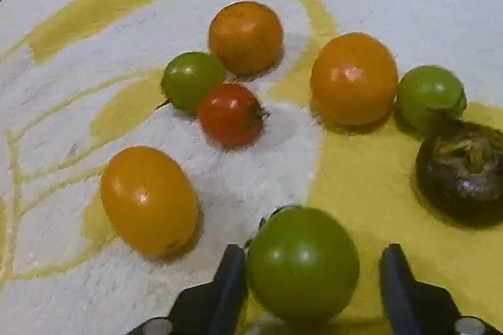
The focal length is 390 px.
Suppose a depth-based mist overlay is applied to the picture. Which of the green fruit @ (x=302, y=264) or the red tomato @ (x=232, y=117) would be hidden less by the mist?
the green fruit
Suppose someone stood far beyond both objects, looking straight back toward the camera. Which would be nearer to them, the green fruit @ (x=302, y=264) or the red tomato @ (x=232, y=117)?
the red tomato
